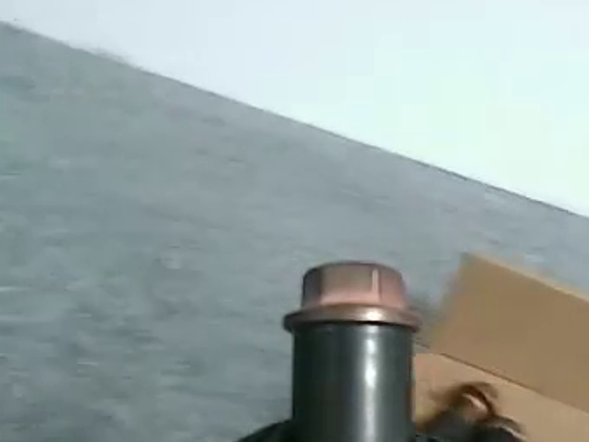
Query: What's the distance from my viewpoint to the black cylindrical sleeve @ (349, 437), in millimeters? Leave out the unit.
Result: 116
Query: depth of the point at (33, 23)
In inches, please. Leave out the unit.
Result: 19.2
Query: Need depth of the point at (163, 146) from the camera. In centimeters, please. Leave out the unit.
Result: 41.3
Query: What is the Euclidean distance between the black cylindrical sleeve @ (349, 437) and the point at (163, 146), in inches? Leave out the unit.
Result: 12.4
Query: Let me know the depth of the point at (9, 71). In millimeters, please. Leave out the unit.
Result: 443
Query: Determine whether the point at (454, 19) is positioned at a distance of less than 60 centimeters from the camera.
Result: yep
